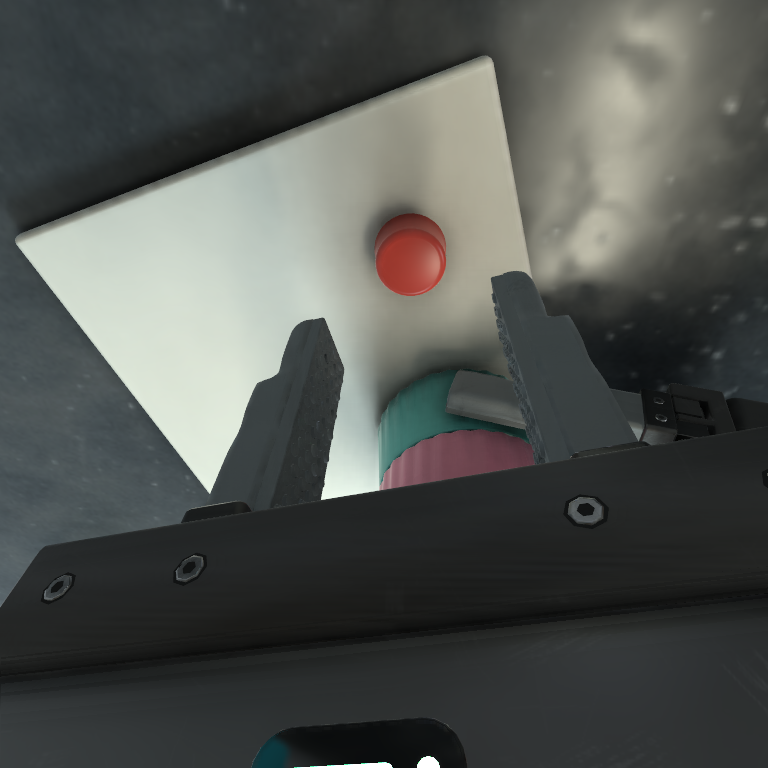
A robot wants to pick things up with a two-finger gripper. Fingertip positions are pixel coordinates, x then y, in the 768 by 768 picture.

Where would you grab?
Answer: [[350, 253], [470, 247]]

